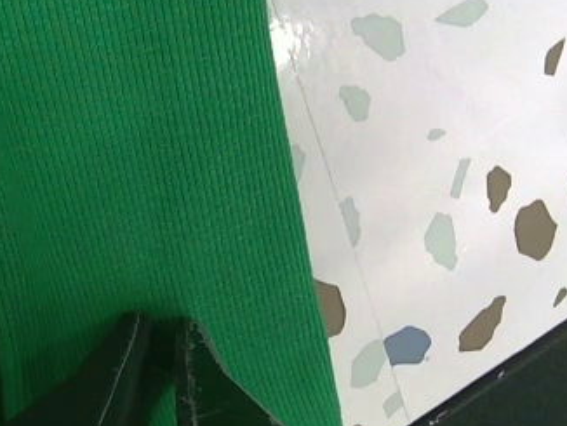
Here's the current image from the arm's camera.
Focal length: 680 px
Taking depth into account, what's the distance between the spot at pixel (470, 86) and the spot at pixel (465, 129) (cm)? Answer in JSON.
=> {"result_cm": 1.1}
Please report the distance between the lens and the spot at pixel (129, 44). Use cm. Answer in JSON.
=> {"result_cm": 13.0}
45cm — is the spot at pixel (517, 87) closer than that to the camera? Answer in JSON.
=> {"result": true}
Of the two, the spot at pixel (26, 348) and the spot at pixel (465, 129), which one is farther back? Answer in JSON.
=> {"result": "spot at pixel (465, 129)"}
From the camera's point of view, which is nearer: the spot at pixel (96, 13) or the spot at pixel (498, 112)? Answer in JSON.
=> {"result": "spot at pixel (96, 13)"}
distance from camera to the spot at pixel (470, 86) (cm)? Answer in JSON.
=> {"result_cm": 17.7}
